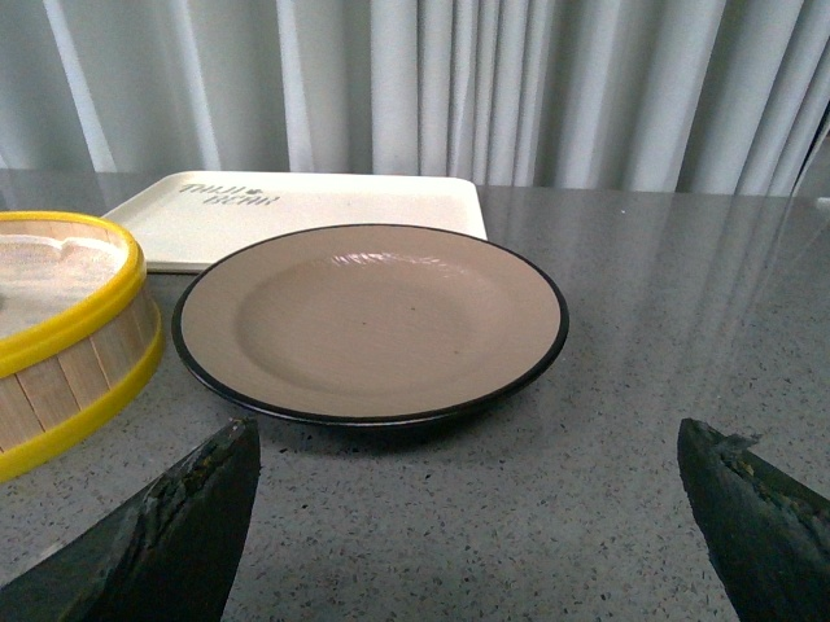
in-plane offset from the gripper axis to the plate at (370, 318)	Left 38 millimeters / down 100 millimeters
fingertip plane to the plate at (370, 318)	217 millimeters
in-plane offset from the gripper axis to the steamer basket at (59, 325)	Left 175 millimeters / down 53 millimeters
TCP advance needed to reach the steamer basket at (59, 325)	129 millimeters
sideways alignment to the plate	Left 38 millimeters
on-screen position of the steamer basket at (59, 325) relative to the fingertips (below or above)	Above
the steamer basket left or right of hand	Left
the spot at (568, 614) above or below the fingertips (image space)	Below
